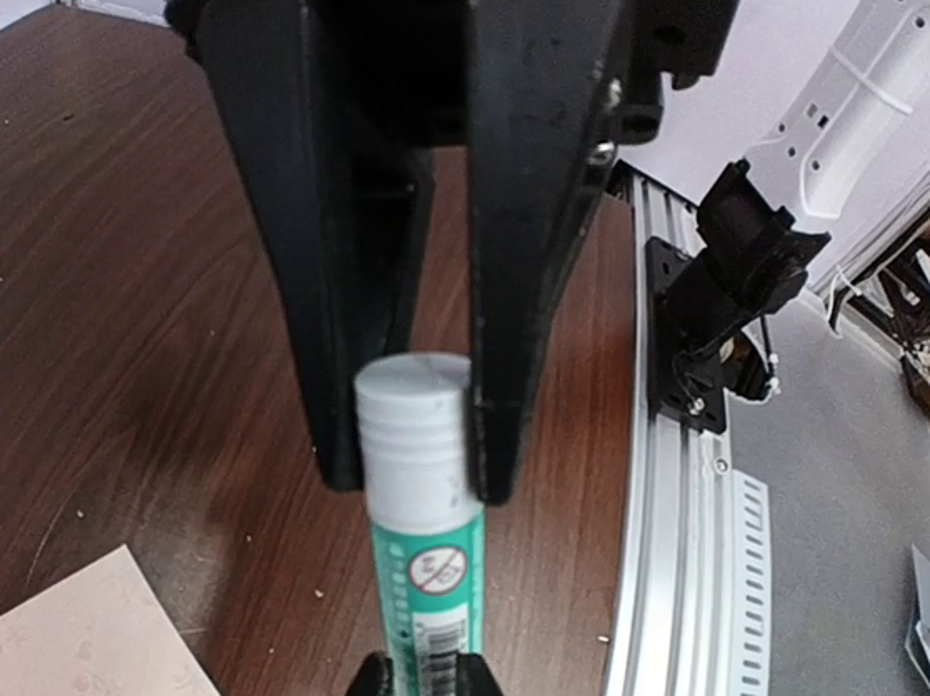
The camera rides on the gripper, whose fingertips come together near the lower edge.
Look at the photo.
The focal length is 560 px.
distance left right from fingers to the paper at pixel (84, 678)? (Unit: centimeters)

To line the gripper up with the paper at pixel (84, 678), it needs to move 14.4 cm left.

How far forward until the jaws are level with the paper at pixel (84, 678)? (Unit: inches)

Projected onto the approach axis, the distance from the fingertips to the paper at pixel (84, 678) comes to 2.2 in.

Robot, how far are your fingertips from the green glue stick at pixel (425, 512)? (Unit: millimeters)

The straight-line distance between the gripper tips and the green glue stick at pixel (425, 512) is 37 mm.

